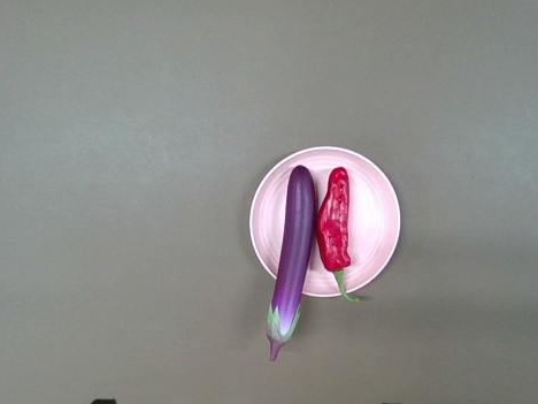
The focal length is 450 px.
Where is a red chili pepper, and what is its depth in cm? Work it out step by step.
Pixel: (336, 204)
Edge pixels: (329, 176), (339, 289)
Span in the image = √((339 - 329)² + (289 - 176)²) = 113 px
Real span ≈ 15.1 cm
Depth = focal length × real span / span in the image = 450 × 15.1 / 113 = 60.1 cm
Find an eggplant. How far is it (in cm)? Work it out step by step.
Pixel: (285, 307)
Edge pixels: (279, 351), (306, 169)
Span in the image = √((306 - 279)² + (351 - 169)²) = 184 px
Real span ≈ 23.6 cm
Depth = focal length × real span / span in the image = 450 × 23.6 / 184 = 57.7 cm
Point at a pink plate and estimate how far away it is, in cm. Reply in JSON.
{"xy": [374, 226], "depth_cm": 60.3}
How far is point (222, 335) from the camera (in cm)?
64.4
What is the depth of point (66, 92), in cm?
59.7
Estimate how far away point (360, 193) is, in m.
0.60
